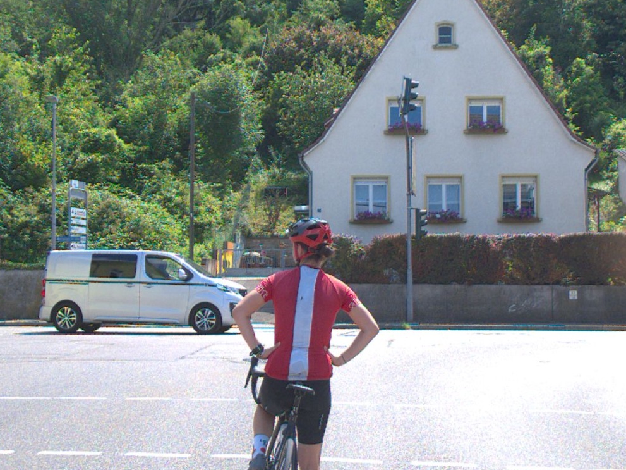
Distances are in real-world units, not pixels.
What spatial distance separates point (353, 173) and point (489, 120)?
778cm

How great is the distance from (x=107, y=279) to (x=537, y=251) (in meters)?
13.1

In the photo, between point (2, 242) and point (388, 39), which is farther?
point (388, 39)

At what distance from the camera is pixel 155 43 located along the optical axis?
67.5m

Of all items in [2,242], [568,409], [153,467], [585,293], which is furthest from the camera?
[2,242]

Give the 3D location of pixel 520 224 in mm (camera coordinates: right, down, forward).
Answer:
(7181, -329, 35596)

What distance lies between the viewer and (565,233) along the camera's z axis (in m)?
30.1

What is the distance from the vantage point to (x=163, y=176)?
50.1 metres

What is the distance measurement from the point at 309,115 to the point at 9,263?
103 ft

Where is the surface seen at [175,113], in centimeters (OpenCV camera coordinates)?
(-783, -655, 5780)

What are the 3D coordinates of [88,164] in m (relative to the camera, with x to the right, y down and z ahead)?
(-9.82, -2.93, 44.42)

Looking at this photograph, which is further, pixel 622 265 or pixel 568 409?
pixel 622 265

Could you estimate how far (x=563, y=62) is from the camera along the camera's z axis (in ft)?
238

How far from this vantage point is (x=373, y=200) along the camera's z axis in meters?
36.1

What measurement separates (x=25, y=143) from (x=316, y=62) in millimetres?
27367

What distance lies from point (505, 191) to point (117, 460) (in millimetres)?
29723

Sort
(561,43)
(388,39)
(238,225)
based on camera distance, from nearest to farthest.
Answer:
1. (388,39)
2. (238,225)
3. (561,43)

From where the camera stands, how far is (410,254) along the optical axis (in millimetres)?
29962

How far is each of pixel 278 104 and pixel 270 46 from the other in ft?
16.7

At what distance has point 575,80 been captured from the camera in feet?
218

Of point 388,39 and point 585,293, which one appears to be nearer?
point 585,293

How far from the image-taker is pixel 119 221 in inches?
1401

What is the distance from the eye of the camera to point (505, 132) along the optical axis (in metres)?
35.6
